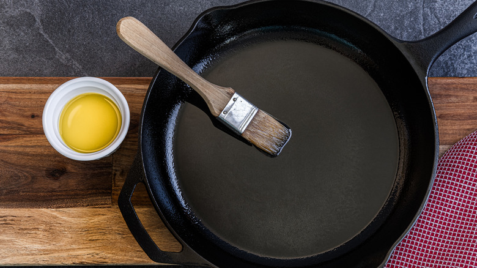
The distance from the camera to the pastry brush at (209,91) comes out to 510 mm.
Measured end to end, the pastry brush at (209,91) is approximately 212 mm.
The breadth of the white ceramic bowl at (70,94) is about 87 mm.
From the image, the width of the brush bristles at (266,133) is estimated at 34 mm.
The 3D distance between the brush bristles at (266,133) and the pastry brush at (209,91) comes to 74 mm.
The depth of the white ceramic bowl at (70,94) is 509 mm.
